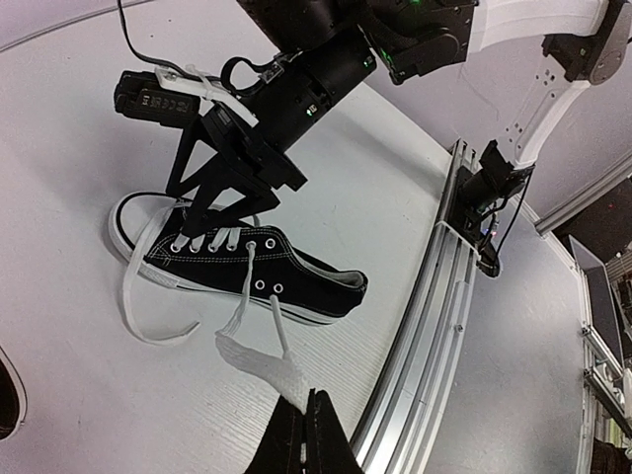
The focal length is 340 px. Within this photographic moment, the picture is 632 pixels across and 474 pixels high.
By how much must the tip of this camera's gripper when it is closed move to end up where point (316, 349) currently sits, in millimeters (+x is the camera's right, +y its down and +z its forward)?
(9, 68, 235)

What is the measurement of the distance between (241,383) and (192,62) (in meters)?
0.47

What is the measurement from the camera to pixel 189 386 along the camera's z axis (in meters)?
0.26

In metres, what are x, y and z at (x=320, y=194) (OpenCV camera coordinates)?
(0.017, -0.049, 0.444)

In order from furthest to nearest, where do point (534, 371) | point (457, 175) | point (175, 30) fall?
point (457, 175) > point (175, 30) > point (534, 371)

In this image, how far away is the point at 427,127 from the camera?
0.72 meters

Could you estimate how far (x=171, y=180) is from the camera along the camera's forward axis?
10.87 inches

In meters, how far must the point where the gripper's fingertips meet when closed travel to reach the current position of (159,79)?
0.18

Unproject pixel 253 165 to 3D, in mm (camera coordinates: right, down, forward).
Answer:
(-37, -45, 226)

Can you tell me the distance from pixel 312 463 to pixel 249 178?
7.37 inches

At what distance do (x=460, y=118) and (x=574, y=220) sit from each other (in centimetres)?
78.3

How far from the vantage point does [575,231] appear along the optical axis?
103.8 cm

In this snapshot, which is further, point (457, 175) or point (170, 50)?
point (457, 175)

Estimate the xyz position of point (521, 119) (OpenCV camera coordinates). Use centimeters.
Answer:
(30.8, -15.9, 39.8)

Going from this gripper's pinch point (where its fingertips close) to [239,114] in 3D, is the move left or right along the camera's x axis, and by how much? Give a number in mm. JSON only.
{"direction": "left", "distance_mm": 48}

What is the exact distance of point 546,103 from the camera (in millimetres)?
340

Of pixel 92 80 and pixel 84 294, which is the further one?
pixel 92 80

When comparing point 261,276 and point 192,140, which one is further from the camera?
point 261,276

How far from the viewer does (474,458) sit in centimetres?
31.5

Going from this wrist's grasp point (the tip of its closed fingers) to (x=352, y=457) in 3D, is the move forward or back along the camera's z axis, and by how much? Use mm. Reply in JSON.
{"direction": "back", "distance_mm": 34}

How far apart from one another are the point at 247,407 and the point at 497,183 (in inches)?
19.46

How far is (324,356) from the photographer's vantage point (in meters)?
0.33

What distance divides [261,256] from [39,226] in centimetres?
22.6

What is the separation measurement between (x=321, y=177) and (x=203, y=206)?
0.25 meters

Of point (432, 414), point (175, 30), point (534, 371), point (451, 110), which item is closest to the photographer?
point (432, 414)

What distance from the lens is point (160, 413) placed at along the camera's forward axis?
9.20 inches

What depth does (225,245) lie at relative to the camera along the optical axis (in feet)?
0.97
